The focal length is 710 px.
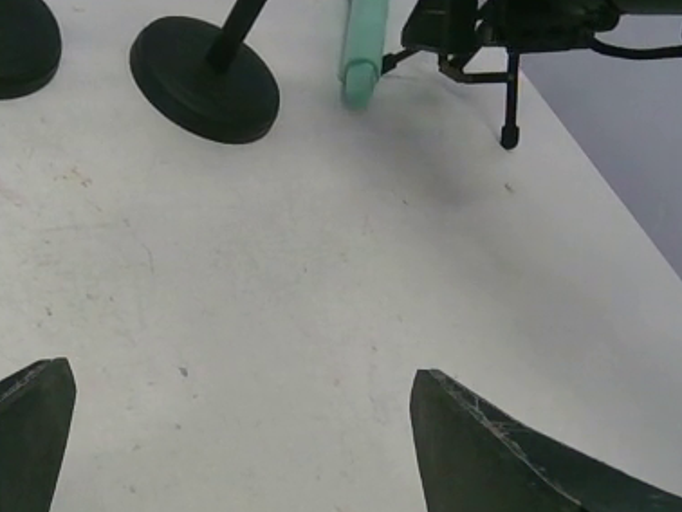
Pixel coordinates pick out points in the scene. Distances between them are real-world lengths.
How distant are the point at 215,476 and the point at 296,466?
0.154 ft

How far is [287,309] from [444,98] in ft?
1.145

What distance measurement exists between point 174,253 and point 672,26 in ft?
1.981

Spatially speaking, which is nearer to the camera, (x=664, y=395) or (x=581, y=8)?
(x=581, y=8)

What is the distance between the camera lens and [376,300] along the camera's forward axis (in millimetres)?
463

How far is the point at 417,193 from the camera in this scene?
56.4 cm

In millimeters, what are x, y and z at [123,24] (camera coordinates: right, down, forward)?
(-151, -161, 488)

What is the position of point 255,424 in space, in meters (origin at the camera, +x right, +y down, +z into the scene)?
(-0.044, 0.086, 0.354)

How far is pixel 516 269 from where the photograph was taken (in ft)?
1.895

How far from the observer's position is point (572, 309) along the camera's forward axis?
59.0cm

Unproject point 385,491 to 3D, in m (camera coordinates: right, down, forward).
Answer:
(0.023, 0.126, 0.376)

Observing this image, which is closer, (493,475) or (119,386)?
(493,475)

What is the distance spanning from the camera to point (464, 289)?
524mm

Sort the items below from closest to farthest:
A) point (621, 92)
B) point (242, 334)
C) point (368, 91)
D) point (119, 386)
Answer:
point (119, 386)
point (242, 334)
point (368, 91)
point (621, 92)

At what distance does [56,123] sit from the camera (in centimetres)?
39.9

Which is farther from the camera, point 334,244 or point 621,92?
point 621,92

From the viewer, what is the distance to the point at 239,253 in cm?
41.9

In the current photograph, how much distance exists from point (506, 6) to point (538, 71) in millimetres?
460

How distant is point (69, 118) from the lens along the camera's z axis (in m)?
0.407

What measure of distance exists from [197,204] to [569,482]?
360 mm

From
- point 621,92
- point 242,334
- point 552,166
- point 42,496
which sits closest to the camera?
point 42,496

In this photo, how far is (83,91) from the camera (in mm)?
427

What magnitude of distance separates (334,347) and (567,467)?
0.327 m
